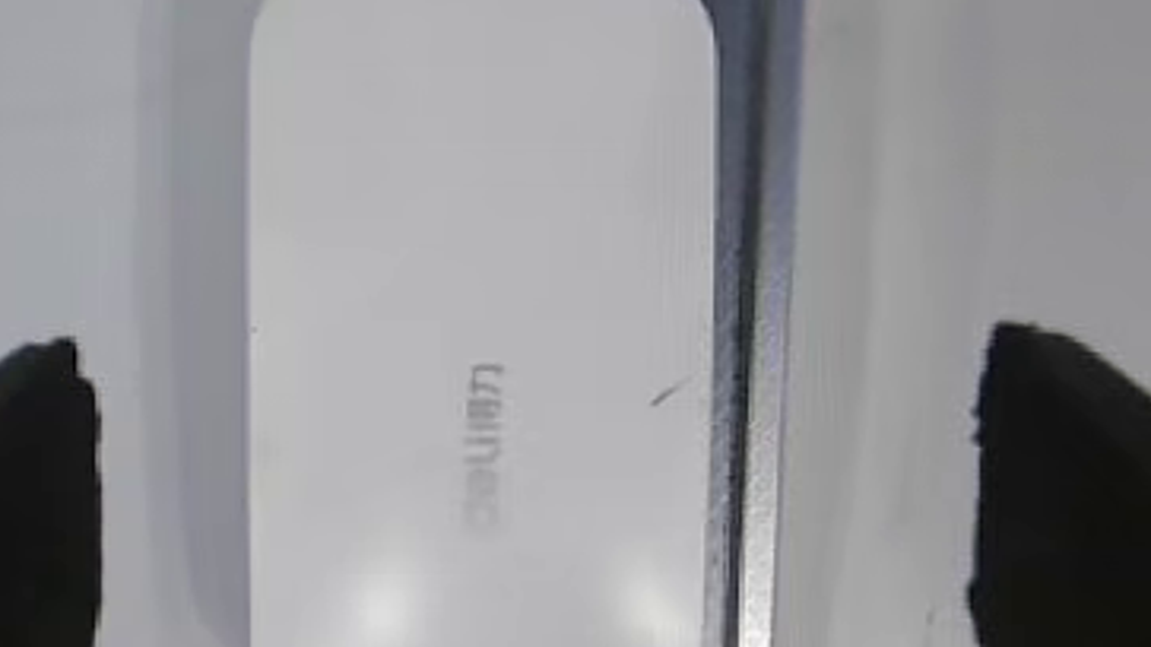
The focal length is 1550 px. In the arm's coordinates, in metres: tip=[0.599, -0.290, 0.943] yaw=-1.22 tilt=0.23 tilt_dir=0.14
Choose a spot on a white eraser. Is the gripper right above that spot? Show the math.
White eraser: pixel (483, 112)
Where the gripper would land: (489, 170)
Gap right in the image ≈ -0.001 m
Gap up in the image ≈ 0.007 m
Image right, in the arm's axes = (cos(yaw), sin(yaw)) = (cos(-1.22), sin(-1.22)) = (0.344, -0.939)
Image up, in the arm's axes = (-sin(yaw), cos(yaw)) = (0.939, 0.344)
Move = gap right × image right + gap up × image up = -0.001 × (0.344, -0.939) + 0.007 × (0.939, 0.344) = (0.006, 0.003) m
Target = tip + move = (0.599, -0.290) + (0.006, 0.003) = (0.605, -0.287) m
Distance to move = √(0.006² + 0.003²) = 0.007 m
Lined up (within 0.02 m)? 0.007 < 0.02, so yes
